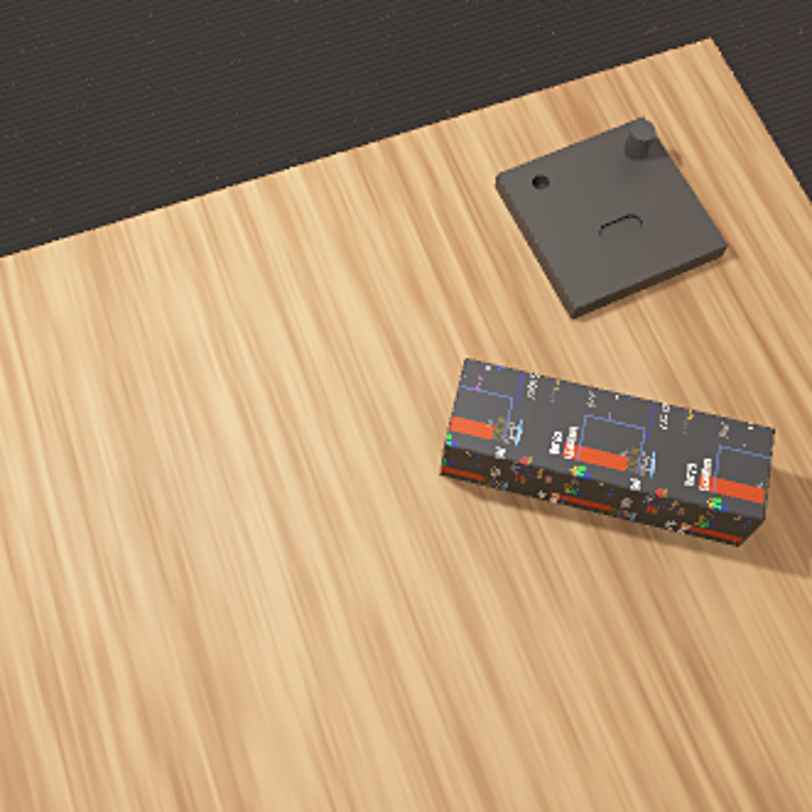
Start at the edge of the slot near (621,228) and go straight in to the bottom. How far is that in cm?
Approximately 0.3 cm.
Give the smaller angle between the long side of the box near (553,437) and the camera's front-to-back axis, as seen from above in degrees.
Approximately 80 degrees.
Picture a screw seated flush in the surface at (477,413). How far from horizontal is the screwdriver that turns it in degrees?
Approximately 90 degrees.
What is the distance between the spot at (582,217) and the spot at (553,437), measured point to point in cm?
Approximately 13.8 cm.
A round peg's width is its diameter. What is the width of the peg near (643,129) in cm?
Approximately 1.3 cm.
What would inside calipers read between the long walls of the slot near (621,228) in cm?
Approximately 1.1 cm.
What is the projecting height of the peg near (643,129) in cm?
Approximately 2.0 cm.
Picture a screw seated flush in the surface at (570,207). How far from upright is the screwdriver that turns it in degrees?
Approximately 0 degrees.
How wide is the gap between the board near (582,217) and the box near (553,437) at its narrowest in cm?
Approximately 5.2 cm.
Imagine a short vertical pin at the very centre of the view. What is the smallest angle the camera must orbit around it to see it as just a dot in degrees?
Approximately 21 degrees.
